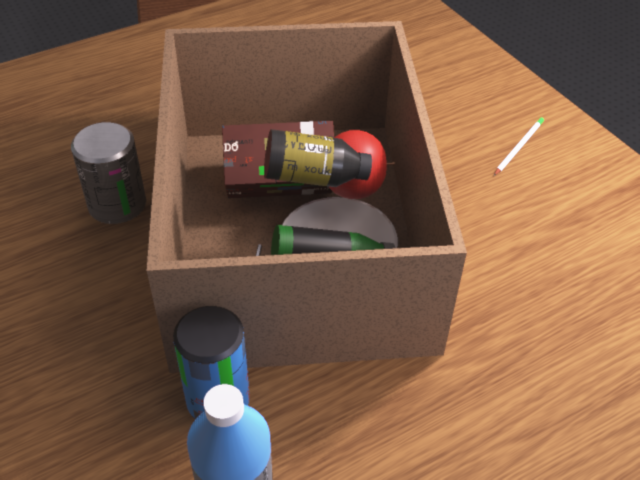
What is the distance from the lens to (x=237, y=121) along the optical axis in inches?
43.68

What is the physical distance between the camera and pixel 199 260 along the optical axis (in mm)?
745

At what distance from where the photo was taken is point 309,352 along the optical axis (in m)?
0.855

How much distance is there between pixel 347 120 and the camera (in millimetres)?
1125

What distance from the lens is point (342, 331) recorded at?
0.832m

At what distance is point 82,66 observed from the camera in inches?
48.65

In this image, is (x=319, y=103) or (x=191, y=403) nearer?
(x=191, y=403)

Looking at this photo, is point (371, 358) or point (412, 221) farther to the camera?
point (412, 221)

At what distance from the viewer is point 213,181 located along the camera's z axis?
1.060 metres

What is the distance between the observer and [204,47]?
1.017 metres

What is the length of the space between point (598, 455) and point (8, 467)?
1.922 feet

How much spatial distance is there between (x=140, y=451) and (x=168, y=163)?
303 mm

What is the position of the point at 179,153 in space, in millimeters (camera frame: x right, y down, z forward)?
(-175, -108, 994)

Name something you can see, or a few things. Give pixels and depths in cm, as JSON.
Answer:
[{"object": "pen", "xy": [519, 146], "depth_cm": 111.3}, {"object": "bottle", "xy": [313, 159], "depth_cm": 84.8}]

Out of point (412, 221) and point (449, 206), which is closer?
point (449, 206)

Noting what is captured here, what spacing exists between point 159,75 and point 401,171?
43.5 cm

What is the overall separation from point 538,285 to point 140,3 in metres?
1.277

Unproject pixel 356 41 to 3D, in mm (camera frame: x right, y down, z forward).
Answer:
(47, -256, 1031)
